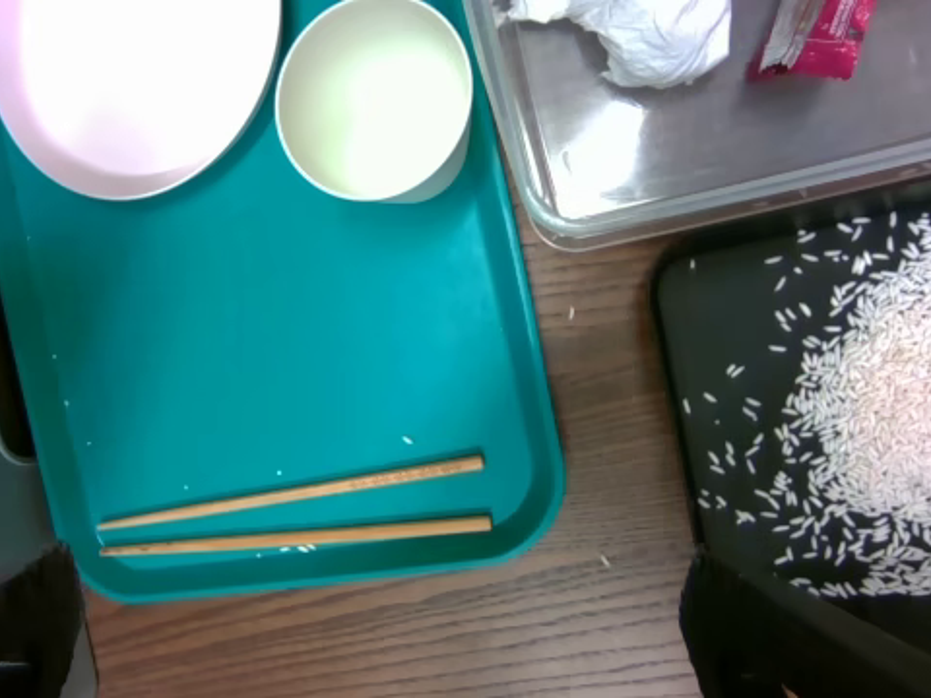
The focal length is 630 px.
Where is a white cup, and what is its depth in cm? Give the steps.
Position in the image: (377, 80)
Opposite edges: (276, 101), (470, 101)
Size in pixels = 470 - 276 = 194 px
Physical size ≈ 7.5 cm
Distance from the camera = focal length · physical size / size in pixels = 630 · 7.5 / 194 = 24.4 cm
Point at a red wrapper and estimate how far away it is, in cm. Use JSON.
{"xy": [813, 47], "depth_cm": 22.9}
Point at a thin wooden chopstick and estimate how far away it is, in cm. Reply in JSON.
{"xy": [468, 464], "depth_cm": 32.1}
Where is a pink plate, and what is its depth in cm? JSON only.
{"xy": [127, 78], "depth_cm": 35.5}
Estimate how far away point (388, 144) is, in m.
0.244
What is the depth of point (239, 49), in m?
0.334
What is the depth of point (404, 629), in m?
0.347
